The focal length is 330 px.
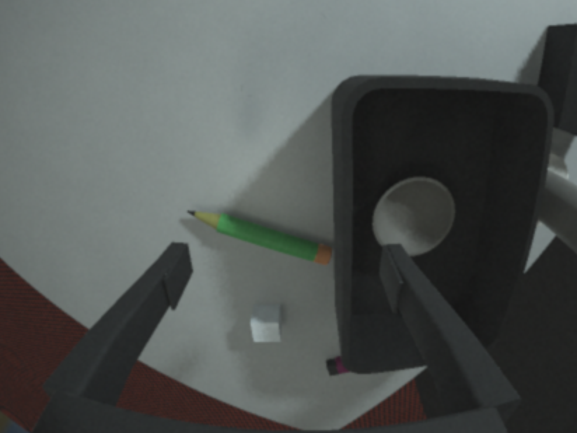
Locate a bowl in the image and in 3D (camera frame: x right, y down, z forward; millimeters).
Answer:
[413,215], at (119, 0, 301)

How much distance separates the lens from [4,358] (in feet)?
5.661

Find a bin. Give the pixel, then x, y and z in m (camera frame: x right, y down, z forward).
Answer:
(482,182), at (0.192, -0.029, 0.287)

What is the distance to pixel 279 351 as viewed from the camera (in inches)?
15.56

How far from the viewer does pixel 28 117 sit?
0.282m

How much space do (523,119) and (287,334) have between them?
0.335 m

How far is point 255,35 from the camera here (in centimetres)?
24.6

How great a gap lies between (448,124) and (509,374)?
1.986ft

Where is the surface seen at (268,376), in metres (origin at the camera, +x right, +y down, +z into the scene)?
(-0.030, 0.220, 0.420)

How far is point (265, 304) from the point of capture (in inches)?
14.27

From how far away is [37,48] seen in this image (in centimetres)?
25.0

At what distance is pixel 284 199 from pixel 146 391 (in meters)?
1.823

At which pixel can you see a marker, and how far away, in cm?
(266,237), 30.5 cm

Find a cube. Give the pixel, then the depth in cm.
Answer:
[266, 324], 33.7 cm

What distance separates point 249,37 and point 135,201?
0.645 feet

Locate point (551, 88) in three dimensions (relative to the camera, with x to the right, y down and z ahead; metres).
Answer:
(0.245, -0.112, 0.222)

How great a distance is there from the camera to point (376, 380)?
41.9 cm

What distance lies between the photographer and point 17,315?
145.8 centimetres
